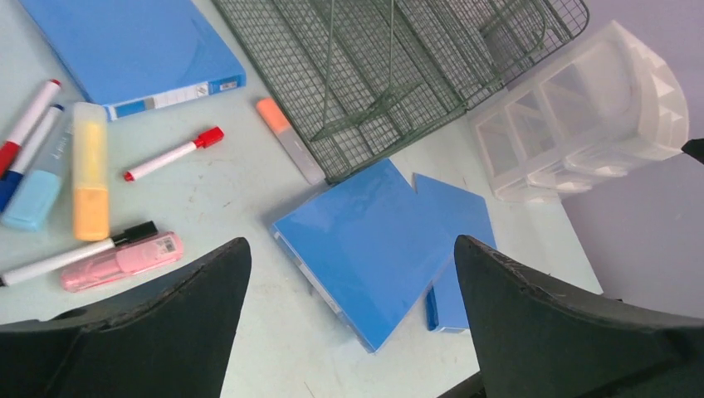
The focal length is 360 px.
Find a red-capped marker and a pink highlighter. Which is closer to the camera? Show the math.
Red-capped marker: at (211, 137), depth: about 36.9 cm
Pink highlighter: at (154, 252), depth: about 30.0 cm
Depths: 30.0 < 36.9
Closer to the camera: pink highlighter
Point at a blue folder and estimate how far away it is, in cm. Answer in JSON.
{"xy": [145, 55], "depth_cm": 35.8}
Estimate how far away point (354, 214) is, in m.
0.42
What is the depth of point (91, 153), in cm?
29.0
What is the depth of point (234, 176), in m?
0.38
